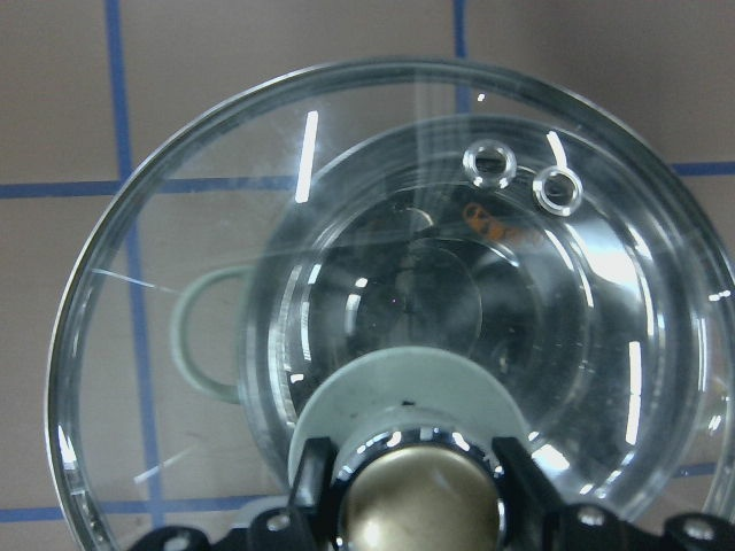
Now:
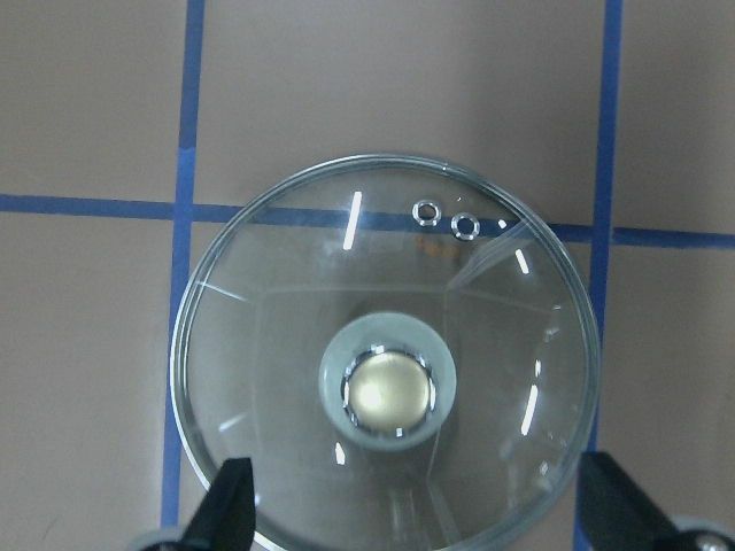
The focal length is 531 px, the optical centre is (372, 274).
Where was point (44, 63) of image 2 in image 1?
out of view
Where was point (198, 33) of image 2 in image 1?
out of view
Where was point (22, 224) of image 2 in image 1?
out of view
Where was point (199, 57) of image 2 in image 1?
out of view
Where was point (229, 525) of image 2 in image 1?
on the gripper
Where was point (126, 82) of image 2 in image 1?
out of view
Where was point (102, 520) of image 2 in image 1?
out of view
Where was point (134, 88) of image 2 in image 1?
out of view
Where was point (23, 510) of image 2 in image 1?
out of view
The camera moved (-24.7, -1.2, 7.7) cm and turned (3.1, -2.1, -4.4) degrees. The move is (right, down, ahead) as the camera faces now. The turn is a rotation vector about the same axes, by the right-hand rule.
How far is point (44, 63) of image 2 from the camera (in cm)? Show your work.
Match in image 1: out of view, so can't triangulate
Estimated depth ≈ 30.9 cm
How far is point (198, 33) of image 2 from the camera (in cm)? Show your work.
Match in image 1: out of view, so can't triangulate
Estimated depth ≈ 30.9 cm
